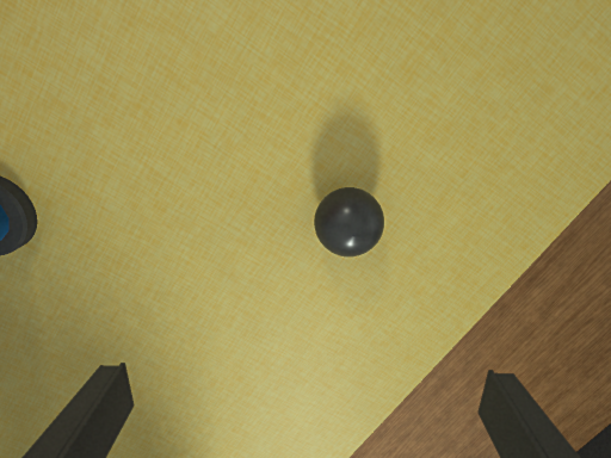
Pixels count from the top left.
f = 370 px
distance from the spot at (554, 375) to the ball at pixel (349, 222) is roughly 177.2 centimeters
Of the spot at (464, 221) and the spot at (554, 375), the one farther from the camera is the spot at (554, 375).
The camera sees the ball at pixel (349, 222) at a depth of 35.8 centimeters.
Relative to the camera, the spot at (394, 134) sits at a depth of 40.0 centimeters.
